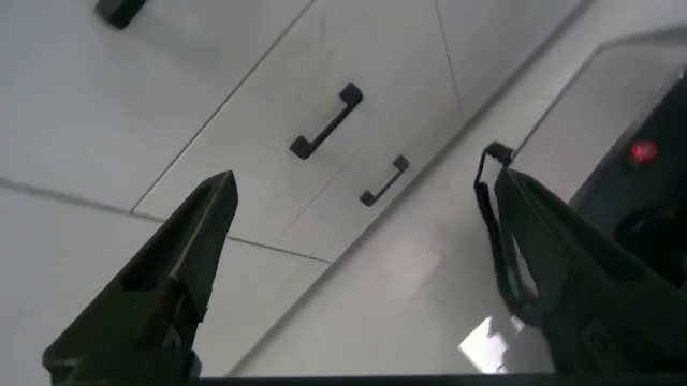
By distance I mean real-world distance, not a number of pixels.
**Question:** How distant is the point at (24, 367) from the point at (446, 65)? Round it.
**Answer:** 59 cm.

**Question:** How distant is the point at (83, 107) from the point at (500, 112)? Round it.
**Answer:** 76 cm.

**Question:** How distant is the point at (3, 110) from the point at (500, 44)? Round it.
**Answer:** 59 cm.

